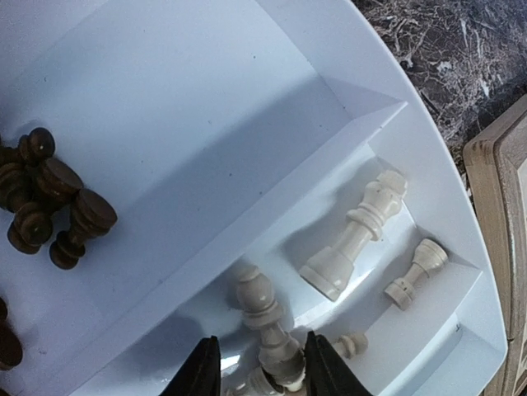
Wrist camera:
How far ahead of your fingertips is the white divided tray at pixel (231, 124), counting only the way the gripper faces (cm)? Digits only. 3.5
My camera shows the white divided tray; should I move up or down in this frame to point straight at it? up
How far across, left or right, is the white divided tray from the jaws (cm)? 1.1 left
